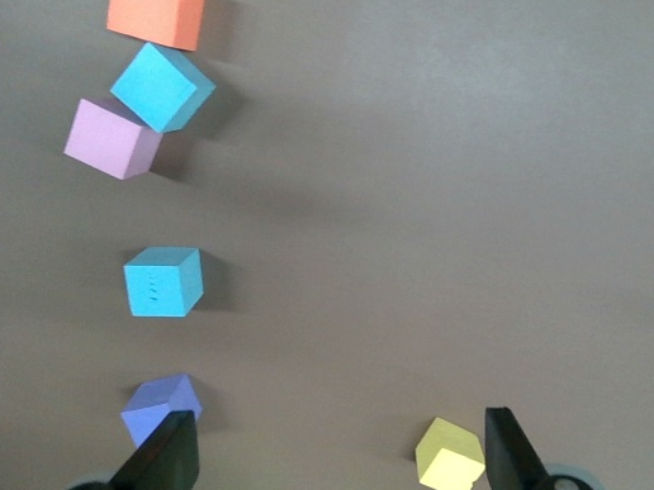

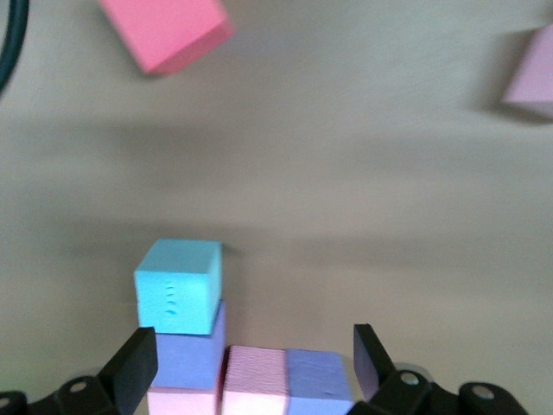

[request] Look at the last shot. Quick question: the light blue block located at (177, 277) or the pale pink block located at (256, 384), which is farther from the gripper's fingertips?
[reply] pale pink block
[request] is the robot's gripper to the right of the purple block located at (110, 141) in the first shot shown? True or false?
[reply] True.
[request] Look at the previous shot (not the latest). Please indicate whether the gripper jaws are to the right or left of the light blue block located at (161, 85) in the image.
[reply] right
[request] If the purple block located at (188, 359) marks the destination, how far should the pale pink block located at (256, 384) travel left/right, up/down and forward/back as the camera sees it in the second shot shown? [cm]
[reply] left by 6; up by 3; back by 2
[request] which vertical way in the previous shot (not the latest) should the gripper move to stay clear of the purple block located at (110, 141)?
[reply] down
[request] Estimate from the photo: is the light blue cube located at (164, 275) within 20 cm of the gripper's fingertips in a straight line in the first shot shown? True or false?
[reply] False.
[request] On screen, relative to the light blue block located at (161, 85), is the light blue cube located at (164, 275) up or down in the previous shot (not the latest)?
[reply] down
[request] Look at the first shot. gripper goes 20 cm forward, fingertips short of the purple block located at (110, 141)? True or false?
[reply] True.
